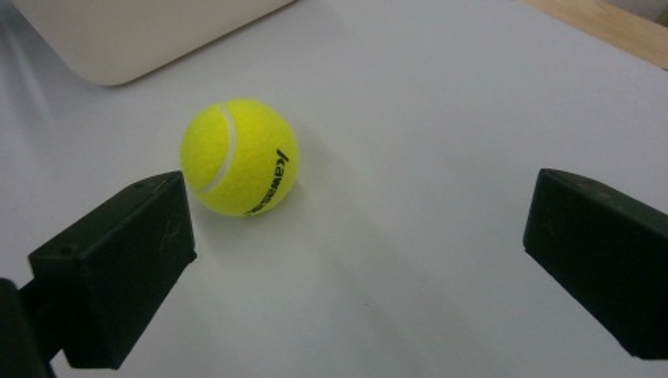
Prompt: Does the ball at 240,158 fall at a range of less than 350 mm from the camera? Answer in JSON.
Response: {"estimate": true}

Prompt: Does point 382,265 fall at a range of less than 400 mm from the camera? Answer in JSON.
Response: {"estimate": true}

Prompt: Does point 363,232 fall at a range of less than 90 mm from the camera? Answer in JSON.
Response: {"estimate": false}

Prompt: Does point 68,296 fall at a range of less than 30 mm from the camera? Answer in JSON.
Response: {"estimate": false}

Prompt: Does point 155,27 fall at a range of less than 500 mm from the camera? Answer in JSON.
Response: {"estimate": true}

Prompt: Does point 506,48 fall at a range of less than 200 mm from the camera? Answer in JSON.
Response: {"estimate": false}

